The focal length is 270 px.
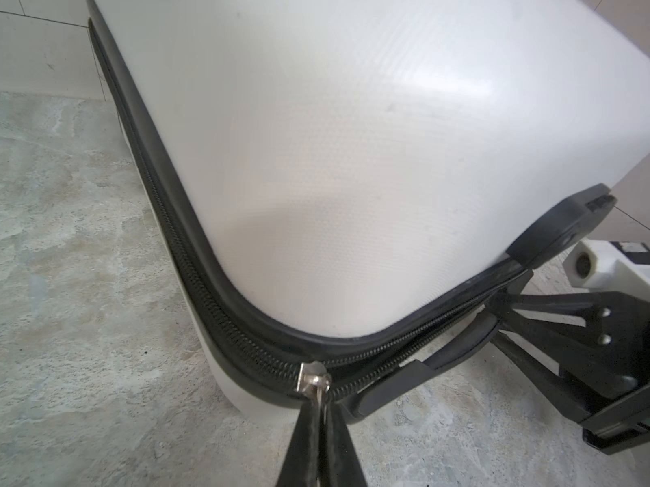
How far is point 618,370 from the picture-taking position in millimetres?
163

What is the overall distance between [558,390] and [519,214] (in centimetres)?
17.8

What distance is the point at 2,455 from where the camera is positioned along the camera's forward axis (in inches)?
5.17

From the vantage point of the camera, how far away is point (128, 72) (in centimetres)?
14.1

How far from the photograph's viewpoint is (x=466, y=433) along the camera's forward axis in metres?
0.21

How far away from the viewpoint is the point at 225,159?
69 millimetres

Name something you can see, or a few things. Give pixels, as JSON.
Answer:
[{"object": "black zipper band", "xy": [191, 261]}, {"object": "black handle", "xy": [444, 354]}]

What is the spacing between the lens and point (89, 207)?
25.5 centimetres

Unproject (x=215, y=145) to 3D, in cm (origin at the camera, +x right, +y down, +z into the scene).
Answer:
(-2.9, -2.4, 7.1)

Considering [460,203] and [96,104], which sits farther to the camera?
[96,104]

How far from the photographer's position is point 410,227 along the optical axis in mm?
68

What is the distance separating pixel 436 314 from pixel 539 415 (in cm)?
22.7

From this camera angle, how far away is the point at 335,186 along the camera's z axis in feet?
0.20

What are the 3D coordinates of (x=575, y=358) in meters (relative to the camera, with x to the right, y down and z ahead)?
(0.165, 0.071, 0.183)

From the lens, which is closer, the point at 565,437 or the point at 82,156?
the point at 565,437

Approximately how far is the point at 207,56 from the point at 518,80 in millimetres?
71

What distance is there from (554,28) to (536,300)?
0.19 meters

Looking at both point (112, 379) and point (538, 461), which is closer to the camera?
point (112, 379)
